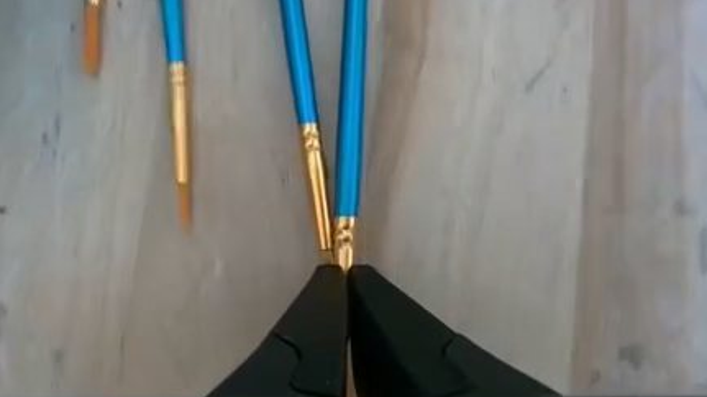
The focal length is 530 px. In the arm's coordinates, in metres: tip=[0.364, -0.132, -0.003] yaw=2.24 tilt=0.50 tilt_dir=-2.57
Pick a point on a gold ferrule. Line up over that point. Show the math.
Gold ferrule: at (310, 128)
Going straight down, the gripper lands at: (338, 283)
Gap right in the image ≈ -0.006 m
Gap up in the image ≈ 0.033 m
Image right, in the arm's axes = (cos(yaw), sin(yaw)) = (cos(2.24), sin(2.24)) = (-0.620, 0.784)
Image up, in the arm's axes = (-sin(yaw), cos(yaw)) = (-0.784, -0.620)
Move = gap right * image right + gap up * image up = -0.006 * (-0.620, 0.784) + 0.033 * (-0.784, -0.620) = (-0.022, -0.025) m
Goal = tip + move = (0.364, -0.132) + (-0.022, -0.025) = (0.342, -0.157) m
Distance to move = sqrt((-0.022)^2 + (-0.025)^2) = 0.033 m
Lined up to begin with (within 0.02 m)? 0.033 >= 0.02, so no
